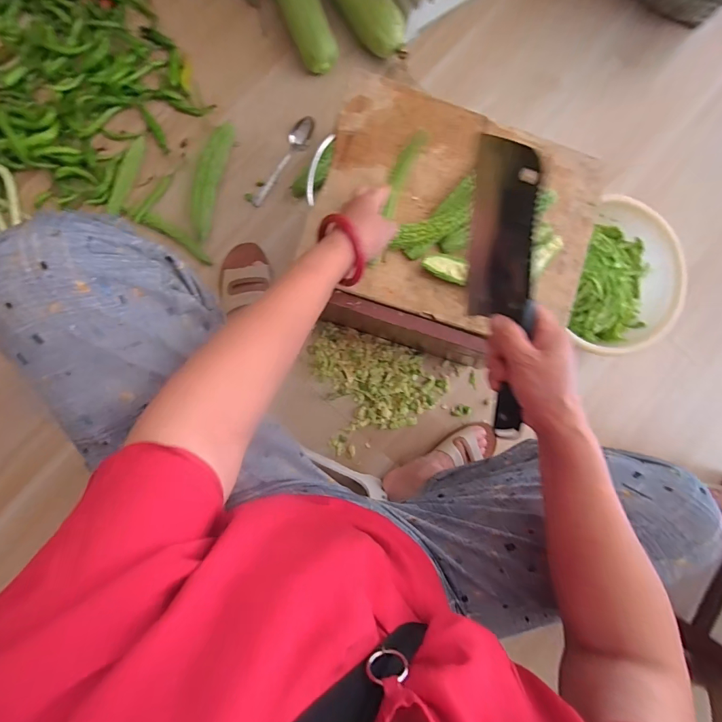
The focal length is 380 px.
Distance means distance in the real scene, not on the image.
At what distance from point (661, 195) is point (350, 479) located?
88.8cm

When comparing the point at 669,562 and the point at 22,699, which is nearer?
the point at 22,699

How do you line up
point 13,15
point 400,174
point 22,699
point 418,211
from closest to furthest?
1. point 22,699
2. point 400,174
3. point 418,211
4. point 13,15

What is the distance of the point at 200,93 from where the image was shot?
707 millimetres

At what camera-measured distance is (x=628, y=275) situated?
0.731 meters

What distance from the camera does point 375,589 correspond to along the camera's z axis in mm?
268

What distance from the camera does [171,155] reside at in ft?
2.316

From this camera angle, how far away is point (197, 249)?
708mm

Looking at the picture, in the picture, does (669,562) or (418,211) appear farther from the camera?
(418,211)

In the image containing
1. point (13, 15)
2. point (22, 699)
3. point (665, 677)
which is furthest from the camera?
point (13, 15)

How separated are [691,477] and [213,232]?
77.9 centimetres

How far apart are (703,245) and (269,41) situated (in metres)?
1.002

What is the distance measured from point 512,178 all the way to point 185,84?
0.680 m

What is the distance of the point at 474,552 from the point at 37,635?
1.262ft

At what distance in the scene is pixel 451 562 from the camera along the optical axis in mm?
415

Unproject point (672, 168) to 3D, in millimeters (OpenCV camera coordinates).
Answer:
(675, -415, 829)

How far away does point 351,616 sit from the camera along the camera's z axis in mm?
229

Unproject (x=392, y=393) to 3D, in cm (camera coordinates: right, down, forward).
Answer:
(6.1, 6.4, 74.0)

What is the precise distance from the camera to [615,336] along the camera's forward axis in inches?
29.20

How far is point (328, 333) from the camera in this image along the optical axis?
722 mm

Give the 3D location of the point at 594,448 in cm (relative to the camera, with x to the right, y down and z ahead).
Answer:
(19.6, 7.4, 32.1)

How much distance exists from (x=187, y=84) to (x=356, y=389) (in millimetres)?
645
